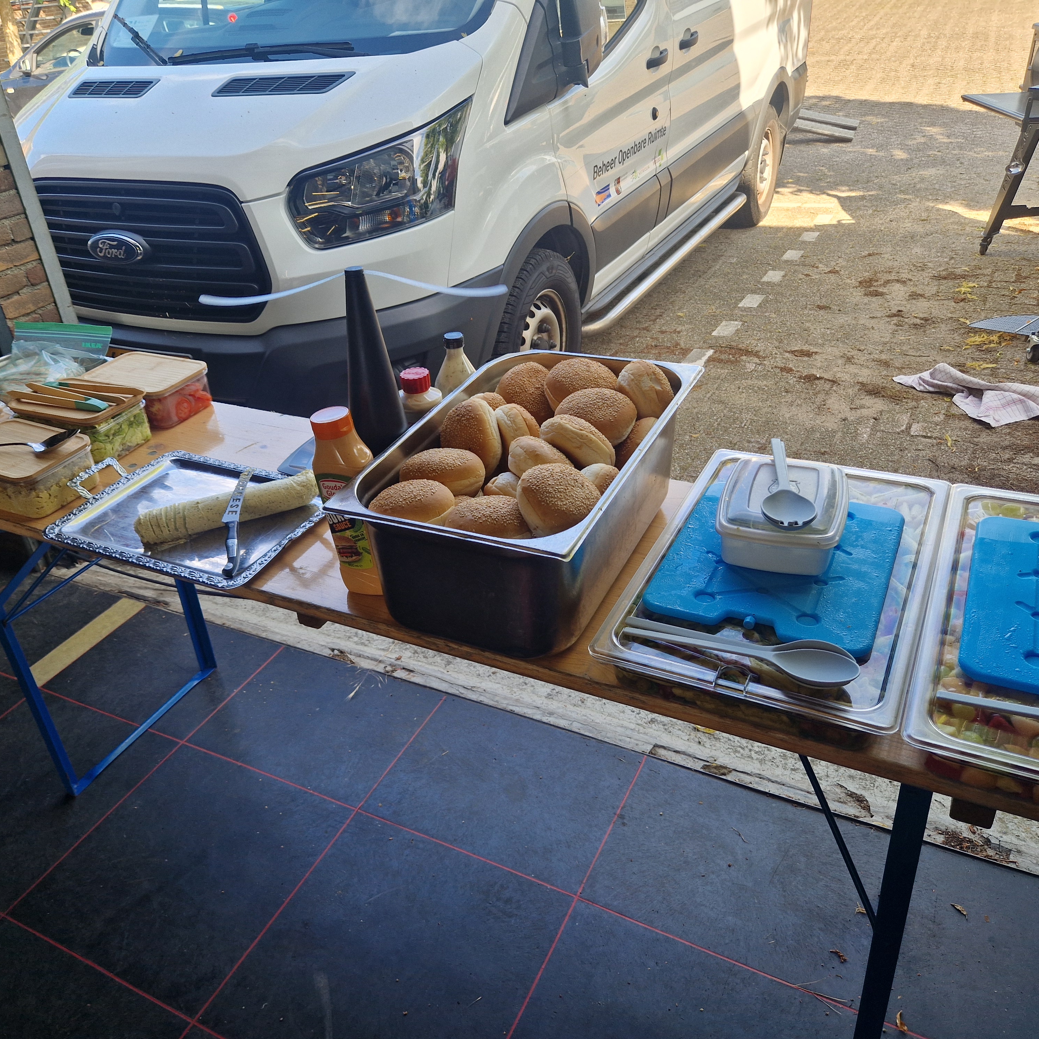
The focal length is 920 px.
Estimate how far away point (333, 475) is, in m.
1.23
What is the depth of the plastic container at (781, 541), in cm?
117.5
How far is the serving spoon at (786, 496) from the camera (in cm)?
115.1
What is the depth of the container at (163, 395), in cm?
191.5
